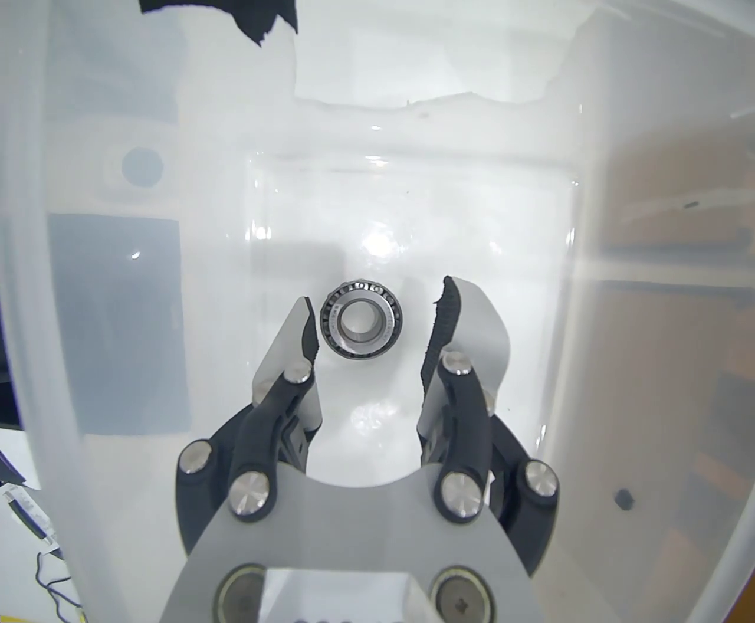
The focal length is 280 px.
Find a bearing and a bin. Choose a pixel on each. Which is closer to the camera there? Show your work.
Bearing: at (361, 321), depth ~ 13.9 cm
Bin: at (649, 295), depth ~ 10.7 cm
Compare the depths: 10.7 < 13.9
Closer: bin
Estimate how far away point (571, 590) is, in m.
0.133
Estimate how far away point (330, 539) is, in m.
0.051
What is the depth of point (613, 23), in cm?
12.3
